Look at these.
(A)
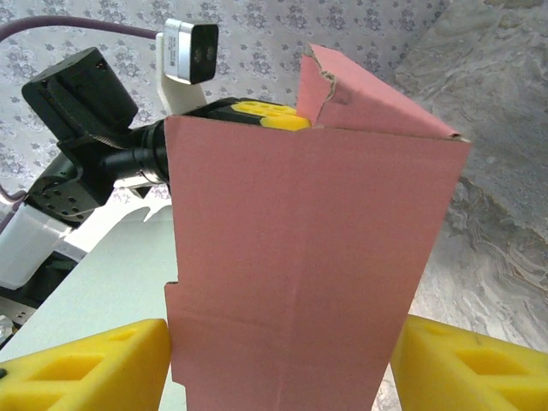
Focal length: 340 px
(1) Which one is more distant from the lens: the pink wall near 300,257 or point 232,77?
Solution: My answer is point 232,77.
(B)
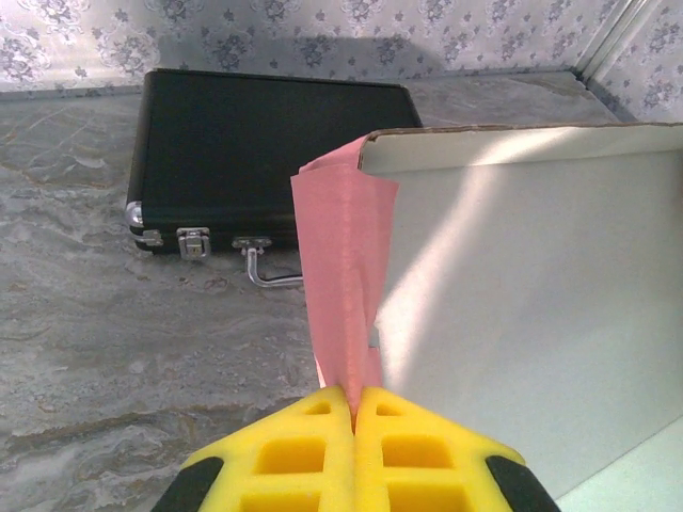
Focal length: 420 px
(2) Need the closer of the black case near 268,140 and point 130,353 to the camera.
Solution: It's point 130,353.
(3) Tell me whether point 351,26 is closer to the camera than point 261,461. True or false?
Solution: False.
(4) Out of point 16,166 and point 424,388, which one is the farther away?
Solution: Point 16,166 is farther.
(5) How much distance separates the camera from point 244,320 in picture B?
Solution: Its depth is about 36.9 cm.
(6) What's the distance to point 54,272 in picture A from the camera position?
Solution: Depth: 47.5 cm.
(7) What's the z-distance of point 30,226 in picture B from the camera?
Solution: It's about 38.0 cm away.
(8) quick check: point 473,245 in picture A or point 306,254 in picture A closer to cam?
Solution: Going with point 306,254 in picture A.
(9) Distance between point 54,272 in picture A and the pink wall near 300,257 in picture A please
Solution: Close to 51.8 cm.
